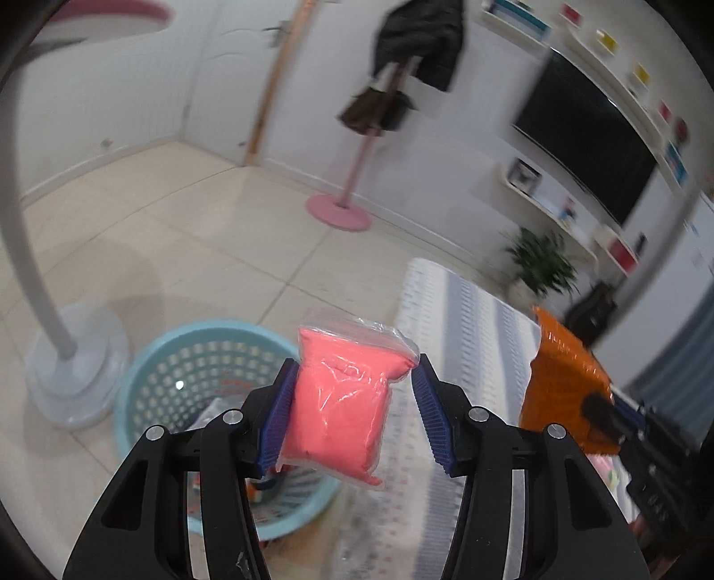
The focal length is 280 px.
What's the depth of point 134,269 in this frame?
Point 134,269 sits about 68.9 centimeters away.
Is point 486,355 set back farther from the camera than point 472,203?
no
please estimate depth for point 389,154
I'd say 144.7 centimeters.
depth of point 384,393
The depth is 10.0 centimeters.
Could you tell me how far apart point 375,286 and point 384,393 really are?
About 103.6 centimeters, straight-line.
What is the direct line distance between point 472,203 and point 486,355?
Roughly 137.2 centimeters.
